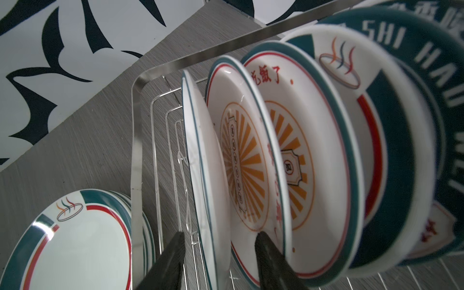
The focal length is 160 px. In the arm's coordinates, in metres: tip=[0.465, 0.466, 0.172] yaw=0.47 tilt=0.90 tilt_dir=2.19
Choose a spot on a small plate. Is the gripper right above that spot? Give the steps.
Small plate: pixel (373, 85)
Going straight down, the gripper lands at: (240, 229)
Error right in the picture: about 0.083 m
Error up in the picture: about 0.067 m
Picture right, in the arm's axes = (cos(yaw), sin(yaw)) = (cos(0.47), sin(0.47)) = (0.892, 0.453)
Picture up, in the arm's axes = (-sin(yaw), cos(yaw)) = (-0.453, 0.892)
Move = error right * picture right + error up * picture up = 0.083 * (0.892, 0.453) + 0.067 * (-0.453, 0.892) = (0.044, 0.097) m
Goal = tip + move = (0.465, 0.466) + (0.044, 0.097) = (0.509, 0.563) m
Distance to move = sqrt(0.044^2 + 0.097^2) = 0.107 m
Lined up (within 0.02 m)? 0.107 >= 0.02, so no
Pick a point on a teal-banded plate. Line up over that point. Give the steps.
Teal-banded plate: pixel (384, 27)
Going straight down, the gripper lands at: (240, 229)
Error right in the picture: about 0.094 m
Error up in the picture: about 0.095 m
Picture right, in the arm's axes = (cos(yaw), sin(yaw)) = (cos(0.47), sin(0.47)) = (0.892, 0.453)
Picture up, in the arm's axes = (-sin(yaw), cos(yaw)) = (-0.453, 0.892)
Move = error right * picture right + error up * picture up = 0.094 * (0.892, 0.453) + 0.095 * (-0.453, 0.892) = (0.041, 0.127) m
Goal = tip + move = (0.465, 0.466) + (0.041, 0.127) = (0.506, 0.593) m
Distance to move = sqrt(0.041^2 + 0.127^2) = 0.133 m
Lined up before moving (within 0.02 m)? 0.133 >= 0.02, so no
